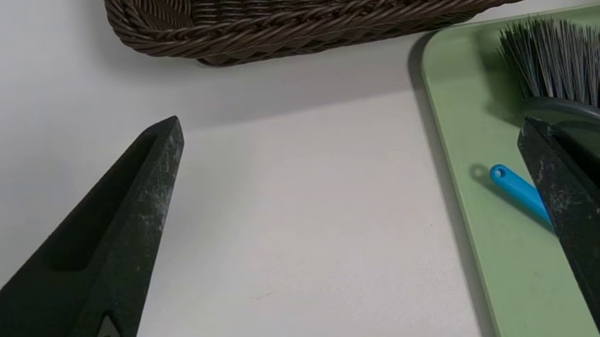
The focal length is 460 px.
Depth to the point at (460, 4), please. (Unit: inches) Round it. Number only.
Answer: 10
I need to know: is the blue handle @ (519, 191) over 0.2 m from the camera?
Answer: Yes
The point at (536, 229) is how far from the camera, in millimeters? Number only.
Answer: 324
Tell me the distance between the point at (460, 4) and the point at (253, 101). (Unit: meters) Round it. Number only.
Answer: 0.17
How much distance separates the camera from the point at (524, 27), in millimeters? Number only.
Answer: 324
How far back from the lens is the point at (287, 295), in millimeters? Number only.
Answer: 319
